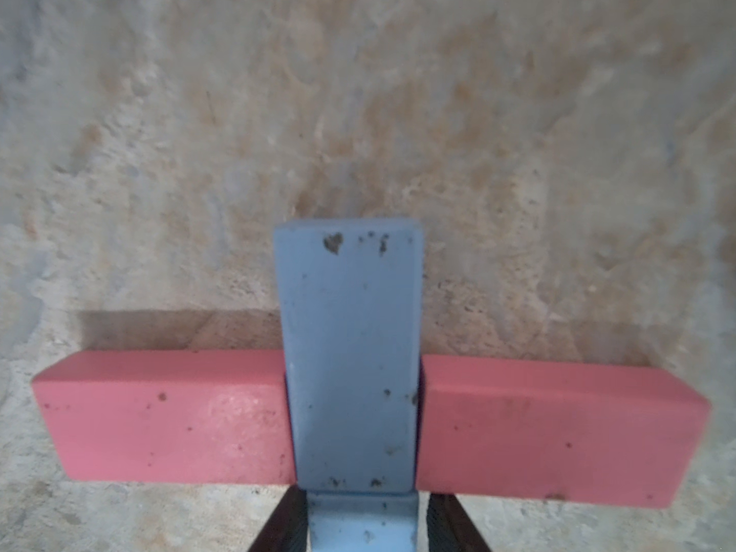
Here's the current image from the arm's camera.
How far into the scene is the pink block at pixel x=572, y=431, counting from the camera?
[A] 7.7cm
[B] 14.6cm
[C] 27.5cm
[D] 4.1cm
A
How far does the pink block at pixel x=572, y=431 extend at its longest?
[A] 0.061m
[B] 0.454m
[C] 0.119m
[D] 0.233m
A
